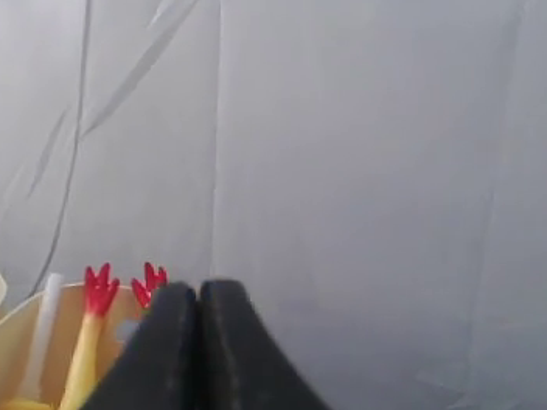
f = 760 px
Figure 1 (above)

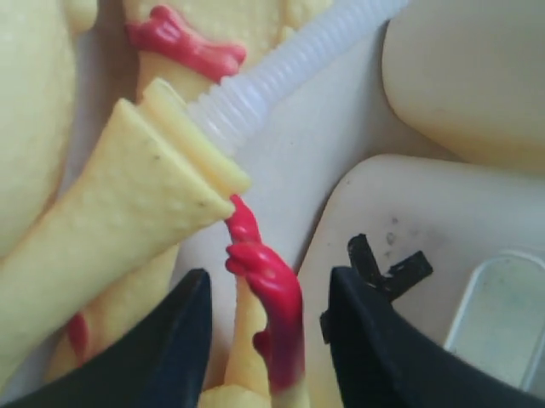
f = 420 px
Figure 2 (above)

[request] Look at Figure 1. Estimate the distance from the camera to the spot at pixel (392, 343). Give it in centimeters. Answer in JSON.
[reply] {"answer_cm": 76.1}
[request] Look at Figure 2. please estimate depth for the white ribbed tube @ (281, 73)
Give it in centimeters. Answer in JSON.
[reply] {"answer_cm": 10.9}
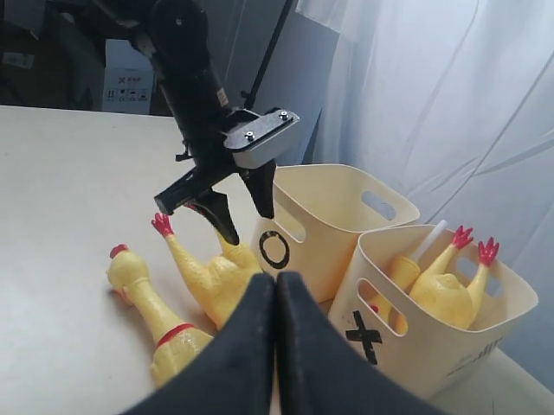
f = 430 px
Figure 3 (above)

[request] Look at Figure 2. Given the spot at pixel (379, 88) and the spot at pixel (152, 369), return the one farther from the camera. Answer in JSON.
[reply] {"answer": "spot at pixel (379, 88)"}
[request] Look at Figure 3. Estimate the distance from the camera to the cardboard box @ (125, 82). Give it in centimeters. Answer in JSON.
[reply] {"answer_cm": 170.2}
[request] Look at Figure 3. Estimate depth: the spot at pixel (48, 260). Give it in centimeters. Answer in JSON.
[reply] {"answer_cm": 53.9}
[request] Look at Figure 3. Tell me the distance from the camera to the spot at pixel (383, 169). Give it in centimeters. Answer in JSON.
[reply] {"answer_cm": 103.2}
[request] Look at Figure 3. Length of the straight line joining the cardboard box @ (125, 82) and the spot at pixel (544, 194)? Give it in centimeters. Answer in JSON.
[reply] {"answer_cm": 149.2}
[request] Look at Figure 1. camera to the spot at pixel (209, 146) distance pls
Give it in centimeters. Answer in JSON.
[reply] {"answer_cm": 73.1}
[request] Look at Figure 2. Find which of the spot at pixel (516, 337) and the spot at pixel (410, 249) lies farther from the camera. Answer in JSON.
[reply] {"answer": "spot at pixel (410, 249)"}
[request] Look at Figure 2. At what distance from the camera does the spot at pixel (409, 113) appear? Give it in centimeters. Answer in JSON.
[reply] {"answer_cm": 24.0}
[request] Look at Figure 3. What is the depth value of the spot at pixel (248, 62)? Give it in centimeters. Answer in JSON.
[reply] {"answer_cm": 176.7}
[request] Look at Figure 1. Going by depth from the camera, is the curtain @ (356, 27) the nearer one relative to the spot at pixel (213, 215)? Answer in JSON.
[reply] {"answer": true}
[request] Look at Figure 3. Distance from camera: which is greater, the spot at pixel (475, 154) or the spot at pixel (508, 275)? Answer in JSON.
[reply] {"answer": "spot at pixel (475, 154)"}
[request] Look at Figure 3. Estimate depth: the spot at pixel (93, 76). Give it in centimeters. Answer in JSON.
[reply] {"answer_cm": 171.3}
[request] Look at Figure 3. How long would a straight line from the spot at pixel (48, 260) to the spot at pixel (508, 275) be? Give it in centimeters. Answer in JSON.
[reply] {"answer_cm": 62.5}
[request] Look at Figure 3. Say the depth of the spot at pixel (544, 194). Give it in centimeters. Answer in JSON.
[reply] {"answer_cm": 75.2}
